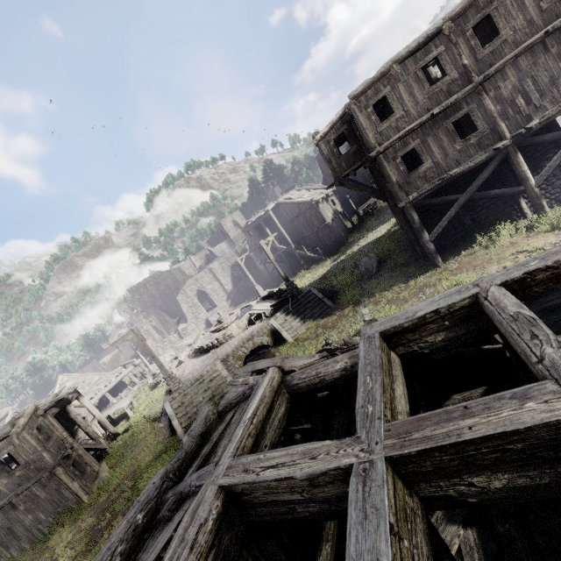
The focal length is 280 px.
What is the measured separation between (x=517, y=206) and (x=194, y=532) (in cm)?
1877

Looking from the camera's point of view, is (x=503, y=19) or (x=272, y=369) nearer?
(x=272, y=369)

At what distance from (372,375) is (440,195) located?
48.9ft

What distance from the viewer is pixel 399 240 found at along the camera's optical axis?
2277 cm

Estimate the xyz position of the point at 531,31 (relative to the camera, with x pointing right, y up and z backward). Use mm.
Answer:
(9883, 9814, -11039)

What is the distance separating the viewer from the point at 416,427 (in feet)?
9.68

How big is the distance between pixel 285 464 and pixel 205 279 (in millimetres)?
41411

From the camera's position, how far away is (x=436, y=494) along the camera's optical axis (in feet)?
9.22

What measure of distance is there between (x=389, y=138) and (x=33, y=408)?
2427 cm

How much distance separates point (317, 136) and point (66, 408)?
2367 centimetres

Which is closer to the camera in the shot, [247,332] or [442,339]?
[442,339]

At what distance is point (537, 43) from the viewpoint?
11062 millimetres

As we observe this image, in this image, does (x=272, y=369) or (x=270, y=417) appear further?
(x=272, y=369)

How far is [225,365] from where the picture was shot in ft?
58.5

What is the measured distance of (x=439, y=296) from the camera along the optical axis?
4875 millimetres

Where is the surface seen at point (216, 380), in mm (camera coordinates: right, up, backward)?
(-3908, -6088, -17016)

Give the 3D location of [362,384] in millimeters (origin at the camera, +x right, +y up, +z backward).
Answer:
(1188, -1506, -4066)

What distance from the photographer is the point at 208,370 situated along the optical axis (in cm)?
1748

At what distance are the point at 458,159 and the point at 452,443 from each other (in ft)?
46.5

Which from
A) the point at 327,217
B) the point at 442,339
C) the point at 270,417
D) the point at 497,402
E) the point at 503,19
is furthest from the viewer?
the point at 327,217

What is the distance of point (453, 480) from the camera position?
2734 mm

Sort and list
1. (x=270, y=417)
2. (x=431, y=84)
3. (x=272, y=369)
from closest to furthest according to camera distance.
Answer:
(x=270, y=417) < (x=272, y=369) < (x=431, y=84)

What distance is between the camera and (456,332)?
466cm
